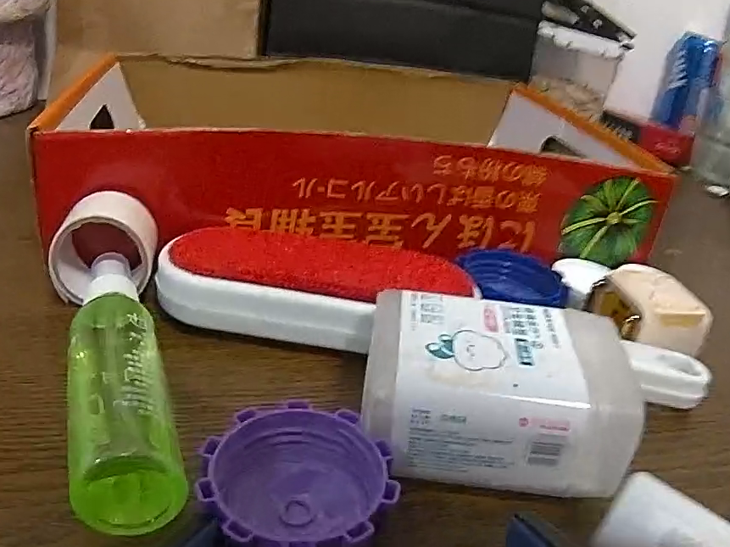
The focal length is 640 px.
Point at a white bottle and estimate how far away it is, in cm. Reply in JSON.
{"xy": [485, 393], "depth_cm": 17.3}
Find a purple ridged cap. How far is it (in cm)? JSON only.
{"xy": [296, 485], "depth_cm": 16.5}
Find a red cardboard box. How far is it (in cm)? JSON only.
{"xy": [443, 164], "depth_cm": 27.9}
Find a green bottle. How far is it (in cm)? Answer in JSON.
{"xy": [126, 474], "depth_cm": 15.2}
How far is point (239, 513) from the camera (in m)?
0.157
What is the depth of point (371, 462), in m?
0.166
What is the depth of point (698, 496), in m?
0.209
